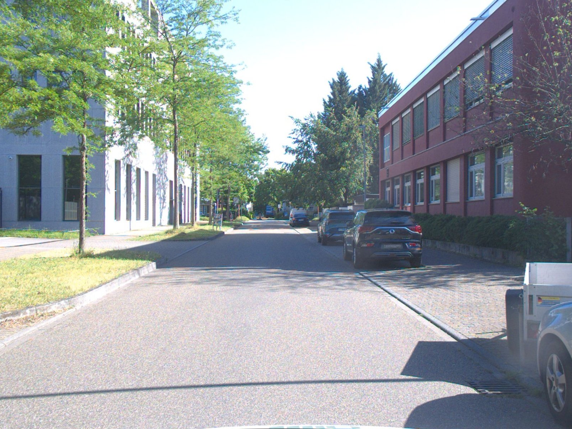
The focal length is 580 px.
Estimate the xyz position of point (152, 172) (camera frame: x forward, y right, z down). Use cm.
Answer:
(4835, -1123, -338)

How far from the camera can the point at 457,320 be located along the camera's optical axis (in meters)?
8.45

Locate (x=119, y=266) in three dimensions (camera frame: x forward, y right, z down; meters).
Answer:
(14.41, -4.15, 1.25)

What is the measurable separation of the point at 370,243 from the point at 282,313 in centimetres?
730

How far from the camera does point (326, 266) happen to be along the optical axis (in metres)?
16.7

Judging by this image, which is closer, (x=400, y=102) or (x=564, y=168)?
(x=564, y=168)

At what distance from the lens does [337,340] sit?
277 inches

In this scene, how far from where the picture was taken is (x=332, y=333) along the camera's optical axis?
7.44 metres

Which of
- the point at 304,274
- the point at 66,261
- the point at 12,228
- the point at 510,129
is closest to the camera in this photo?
the point at 304,274

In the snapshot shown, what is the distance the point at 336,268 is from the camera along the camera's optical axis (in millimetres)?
16088

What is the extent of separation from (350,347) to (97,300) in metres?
5.62

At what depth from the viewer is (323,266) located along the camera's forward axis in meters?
16.7

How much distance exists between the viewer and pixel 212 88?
102 feet

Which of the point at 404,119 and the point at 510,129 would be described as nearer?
the point at 510,129

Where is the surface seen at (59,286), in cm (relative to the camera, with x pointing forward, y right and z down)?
(1065, -418, 126)

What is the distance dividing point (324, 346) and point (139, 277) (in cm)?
839

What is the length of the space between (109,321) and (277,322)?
95.2 inches

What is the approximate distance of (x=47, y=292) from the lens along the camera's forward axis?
9.78 metres

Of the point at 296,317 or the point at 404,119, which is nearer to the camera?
the point at 296,317

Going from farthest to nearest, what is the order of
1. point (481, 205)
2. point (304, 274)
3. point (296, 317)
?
point (481, 205)
point (304, 274)
point (296, 317)

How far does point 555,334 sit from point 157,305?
6609mm

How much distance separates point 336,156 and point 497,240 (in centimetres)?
4258

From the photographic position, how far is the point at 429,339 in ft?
23.4
